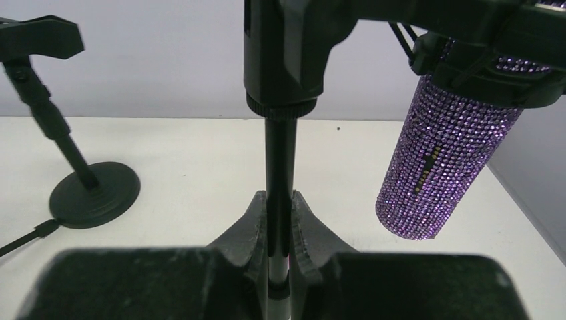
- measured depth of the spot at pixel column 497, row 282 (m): 0.033
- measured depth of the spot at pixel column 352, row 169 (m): 0.448
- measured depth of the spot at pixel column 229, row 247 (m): 0.077
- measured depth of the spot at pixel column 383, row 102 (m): 0.549
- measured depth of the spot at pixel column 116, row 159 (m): 0.449
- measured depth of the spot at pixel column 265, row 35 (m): 0.069
